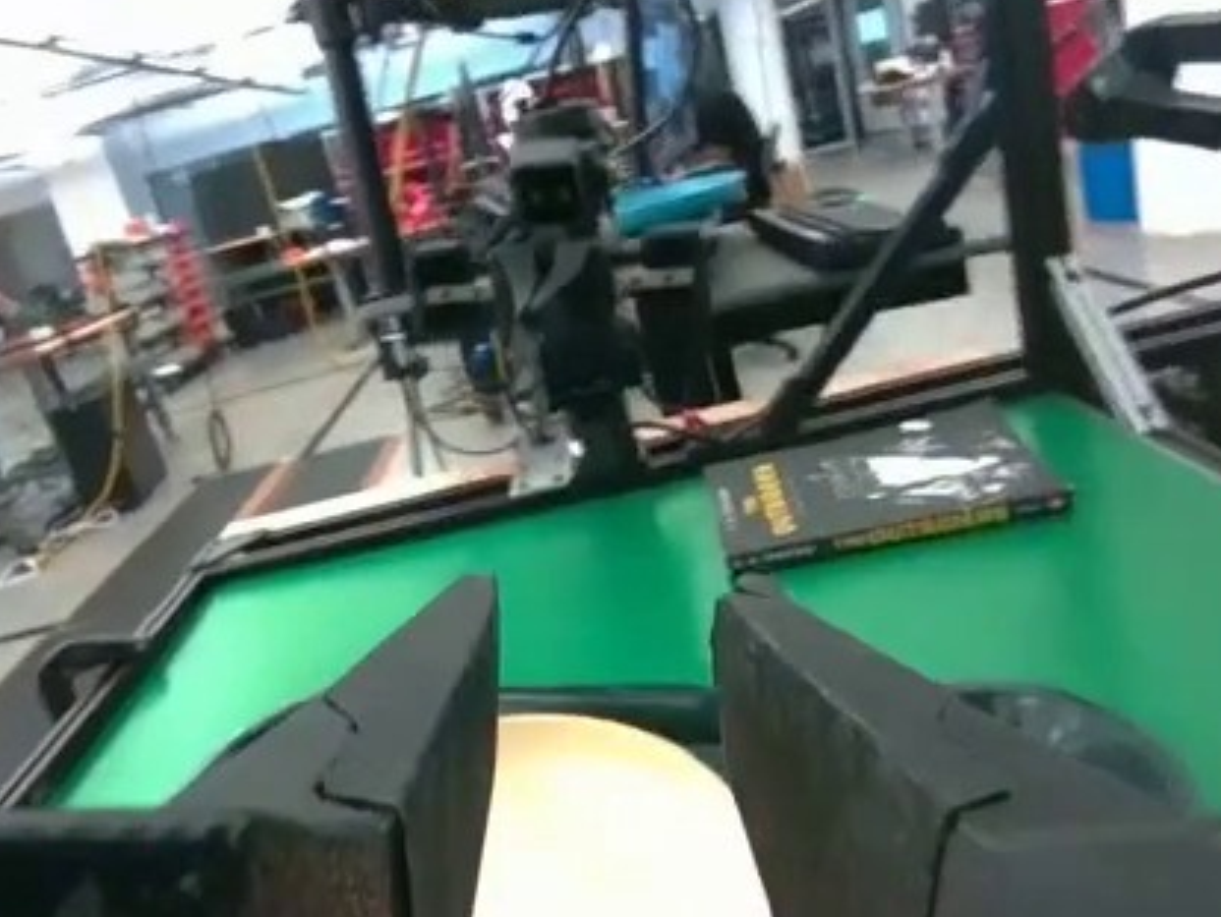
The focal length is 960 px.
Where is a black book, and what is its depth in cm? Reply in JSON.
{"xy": [939, 473], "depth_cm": 67.2}
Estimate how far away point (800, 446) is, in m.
0.769
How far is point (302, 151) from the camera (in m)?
6.066
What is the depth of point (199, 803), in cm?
6.0
